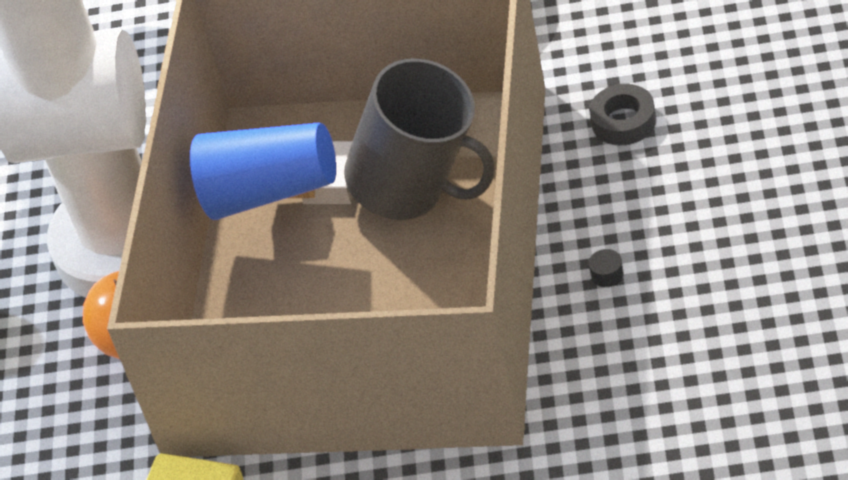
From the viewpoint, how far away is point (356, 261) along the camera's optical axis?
2069mm

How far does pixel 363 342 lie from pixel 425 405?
0.293 feet

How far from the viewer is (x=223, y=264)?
2.092 m

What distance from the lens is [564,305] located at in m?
2.002

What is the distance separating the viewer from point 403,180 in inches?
79.94

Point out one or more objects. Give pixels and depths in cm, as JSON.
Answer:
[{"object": "cap", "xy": [606, 268], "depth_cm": 199.7}, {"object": "mug", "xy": [403, 160], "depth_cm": 201.0}]

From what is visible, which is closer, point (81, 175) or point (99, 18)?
point (81, 175)

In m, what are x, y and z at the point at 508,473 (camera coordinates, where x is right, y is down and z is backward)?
(0.067, 0.185, -1.899)

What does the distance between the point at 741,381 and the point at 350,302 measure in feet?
1.129

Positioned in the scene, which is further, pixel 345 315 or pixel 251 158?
pixel 251 158

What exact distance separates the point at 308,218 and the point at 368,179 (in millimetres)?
90

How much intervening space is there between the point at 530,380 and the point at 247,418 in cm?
23.3

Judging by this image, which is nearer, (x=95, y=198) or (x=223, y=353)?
(x=223, y=353)

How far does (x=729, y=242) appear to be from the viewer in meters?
2.017

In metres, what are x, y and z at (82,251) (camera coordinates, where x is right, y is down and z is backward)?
(-0.298, 0.010, -2.086)

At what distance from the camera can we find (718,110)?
2.119 meters

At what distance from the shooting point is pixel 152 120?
198.4 centimetres

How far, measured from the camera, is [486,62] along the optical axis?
2.148 metres
